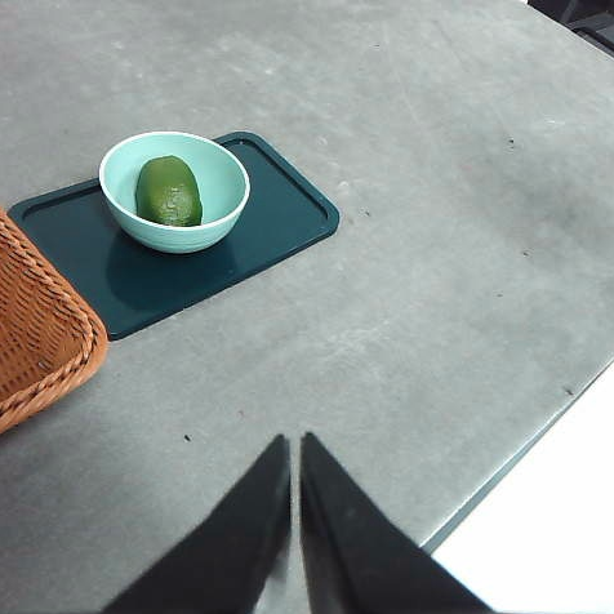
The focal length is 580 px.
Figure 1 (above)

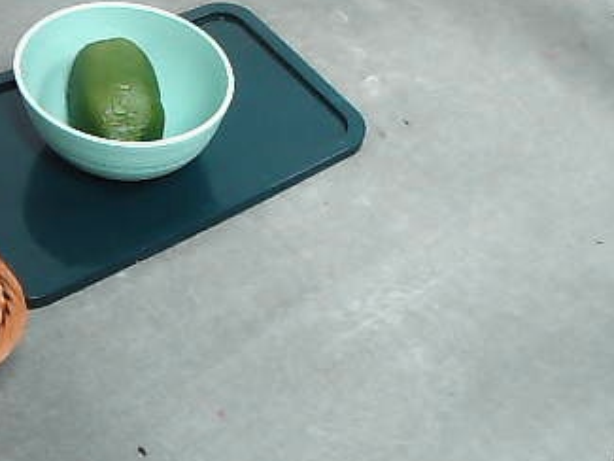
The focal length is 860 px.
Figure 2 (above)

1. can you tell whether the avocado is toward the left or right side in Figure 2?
Left.
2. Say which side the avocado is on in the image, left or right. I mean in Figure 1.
Left.
